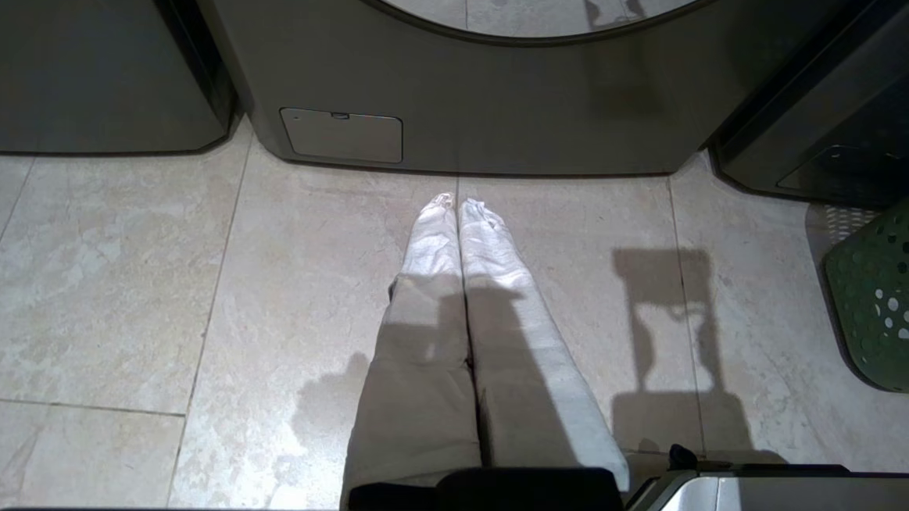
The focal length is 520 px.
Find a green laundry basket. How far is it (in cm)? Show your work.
Pixel: (868, 259)
Edge pixels: (866, 225), (866, 379)
Size in pixels = 379 − 225 = 154 px
Physical size ≈ 19.6 cm
Distance from the camera = focal length × physical size ÷ size in pixels = 520 × 19.6 ÷ 154 = 66.2 cm
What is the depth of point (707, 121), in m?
0.654
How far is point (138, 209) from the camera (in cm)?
76.7
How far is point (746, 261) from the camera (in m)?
0.738
